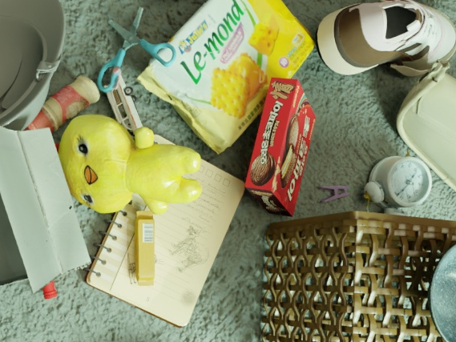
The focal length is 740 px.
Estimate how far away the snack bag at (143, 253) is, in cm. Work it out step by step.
Opposite edges: (143, 210), (145, 285)
Real size parallel to the image plane ~ 9.9 cm
Apparent size = sqrt((145 - 143)**2 + (285 - 210)**2) = 75 px
Distance from the camera = focal length * real size / apparent size = 740 * 9.9 / 75 = 97.7 cm
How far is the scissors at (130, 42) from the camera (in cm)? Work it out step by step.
Opposite edges: (96, 83), (175, 48)
Real size parallel to the image plane ~ 11.3 cm
Apparent size = sqrt((175 - 96)**2 + (83 - 48)**2) = 86 px
Distance from the camera = focal length * real size / apparent size = 740 * 11.3 / 86 = 97.2 cm
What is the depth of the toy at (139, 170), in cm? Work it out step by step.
Opposite edges: (59, 160), (201, 160)
Real size parallel to the image plane ~ 17.8 cm
Apparent size = 201 - 59 = 142 px
Distance from the camera = focal length * real size / apparent size = 740 * 17.8 / 142 = 92.8 cm
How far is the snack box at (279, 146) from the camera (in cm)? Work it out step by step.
Opposite edges: (298, 81), (267, 210)
Real size parallel to the image plane ~ 18.2 cm
Apparent size = sqrt((298 - 267)**2 + (210 - 81)**2) = 133 px
Distance from the camera = focal length * real size / apparent size = 740 * 18.2 / 133 = 101.3 cm
